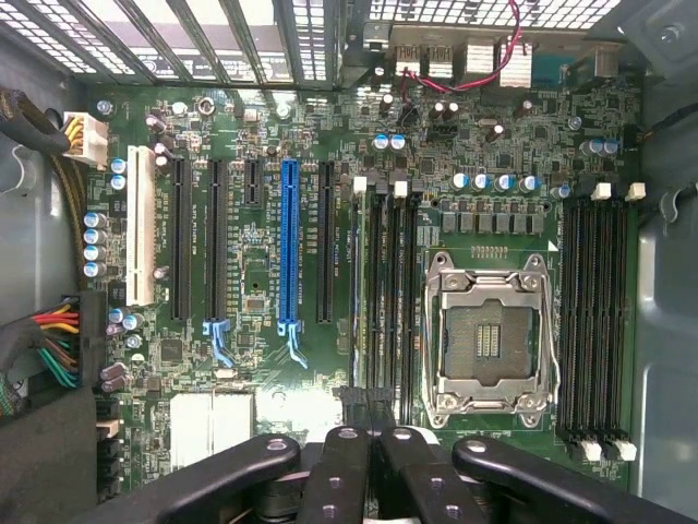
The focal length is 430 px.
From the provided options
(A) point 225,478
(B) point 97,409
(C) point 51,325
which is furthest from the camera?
(B) point 97,409

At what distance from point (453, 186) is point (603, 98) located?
10.8cm

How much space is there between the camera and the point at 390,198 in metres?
0.245

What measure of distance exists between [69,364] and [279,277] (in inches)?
4.54

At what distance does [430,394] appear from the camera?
0.250 m

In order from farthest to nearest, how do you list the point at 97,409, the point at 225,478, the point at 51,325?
the point at 97,409
the point at 51,325
the point at 225,478

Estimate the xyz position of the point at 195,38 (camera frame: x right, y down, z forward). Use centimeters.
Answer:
(-6.9, -10.3, 19.2)

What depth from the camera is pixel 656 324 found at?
247 millimetres

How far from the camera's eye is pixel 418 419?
0.252 m

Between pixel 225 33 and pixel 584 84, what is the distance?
19.7 cm

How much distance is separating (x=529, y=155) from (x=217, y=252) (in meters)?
0.190

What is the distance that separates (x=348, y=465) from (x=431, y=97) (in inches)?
8.51

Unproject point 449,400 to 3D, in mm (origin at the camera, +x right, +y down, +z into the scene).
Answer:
(59, 77, 248)

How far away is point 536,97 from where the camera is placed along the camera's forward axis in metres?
0.252

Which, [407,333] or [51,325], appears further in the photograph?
[407,333]

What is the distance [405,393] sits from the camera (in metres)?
0.251

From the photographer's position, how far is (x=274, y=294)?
0.248 metres

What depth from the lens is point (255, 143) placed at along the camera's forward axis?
0.246 m

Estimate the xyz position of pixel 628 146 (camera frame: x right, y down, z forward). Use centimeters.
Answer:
(16.9, -7.2, 25.6)

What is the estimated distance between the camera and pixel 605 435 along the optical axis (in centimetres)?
24.7

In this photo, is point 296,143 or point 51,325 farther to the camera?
point 296,143

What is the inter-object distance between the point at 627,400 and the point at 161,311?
11.09 inches

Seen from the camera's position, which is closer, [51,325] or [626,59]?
[51,325]
